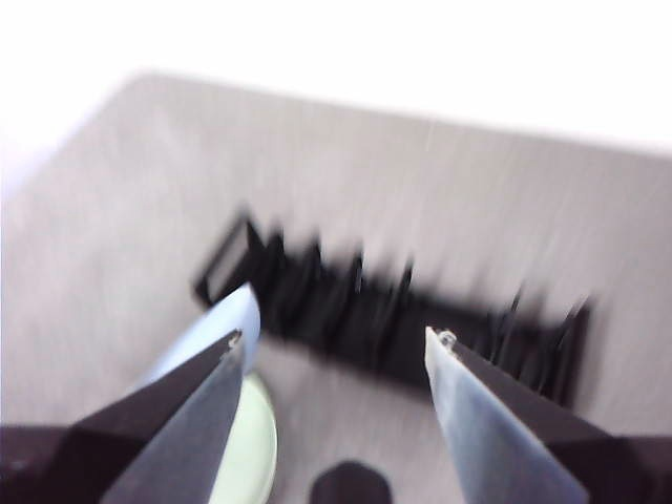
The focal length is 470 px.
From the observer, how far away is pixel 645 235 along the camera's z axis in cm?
55.9

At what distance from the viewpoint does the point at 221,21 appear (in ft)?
2.63

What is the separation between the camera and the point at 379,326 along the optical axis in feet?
1.75

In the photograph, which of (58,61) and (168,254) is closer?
(168,254)

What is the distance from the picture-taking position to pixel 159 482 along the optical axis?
0.261ft

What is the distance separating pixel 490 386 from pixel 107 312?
64.2cm

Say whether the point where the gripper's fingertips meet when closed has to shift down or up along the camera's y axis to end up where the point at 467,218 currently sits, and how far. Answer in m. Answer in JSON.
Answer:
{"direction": "up", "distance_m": 0.071}

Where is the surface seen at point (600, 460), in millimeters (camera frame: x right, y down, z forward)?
(34, 28, 63)

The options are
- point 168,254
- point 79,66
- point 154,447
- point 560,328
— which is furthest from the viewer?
point 79,66

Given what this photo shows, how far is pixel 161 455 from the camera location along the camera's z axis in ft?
0.26

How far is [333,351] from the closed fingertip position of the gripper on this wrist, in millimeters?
413

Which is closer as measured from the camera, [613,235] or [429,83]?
[613,235]

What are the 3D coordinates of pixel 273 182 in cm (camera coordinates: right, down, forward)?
(-10.9, -10.5, 72.5)

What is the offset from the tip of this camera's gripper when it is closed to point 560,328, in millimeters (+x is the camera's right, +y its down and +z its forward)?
(212, 47, 346)

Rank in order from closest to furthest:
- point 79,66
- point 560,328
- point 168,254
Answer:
point 560,328
point 168,254
point 79,66

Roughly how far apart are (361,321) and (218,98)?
54.3 centimetres

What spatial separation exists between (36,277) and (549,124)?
776 mm

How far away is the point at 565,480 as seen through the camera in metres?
0.07

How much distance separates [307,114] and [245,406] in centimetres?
48.9

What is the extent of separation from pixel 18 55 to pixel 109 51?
0.17 metres

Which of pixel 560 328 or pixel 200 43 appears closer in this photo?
pixel 560 328

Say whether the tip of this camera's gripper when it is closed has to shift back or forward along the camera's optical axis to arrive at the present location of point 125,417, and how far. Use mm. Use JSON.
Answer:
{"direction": "back", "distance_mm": 42}

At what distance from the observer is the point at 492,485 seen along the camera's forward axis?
94 millimetres

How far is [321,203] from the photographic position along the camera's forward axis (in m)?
0.69

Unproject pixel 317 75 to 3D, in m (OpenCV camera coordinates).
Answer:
(-0.045, -0.297, 0.803)

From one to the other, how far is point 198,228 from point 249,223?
0.15 meters

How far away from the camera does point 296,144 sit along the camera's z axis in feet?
2.50
